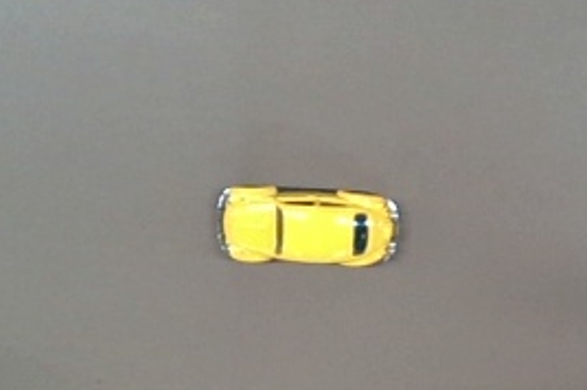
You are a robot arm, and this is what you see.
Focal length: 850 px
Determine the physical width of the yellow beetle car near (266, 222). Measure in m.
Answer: 0.044 m.
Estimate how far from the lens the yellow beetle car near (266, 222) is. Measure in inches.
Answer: 20.2 in.
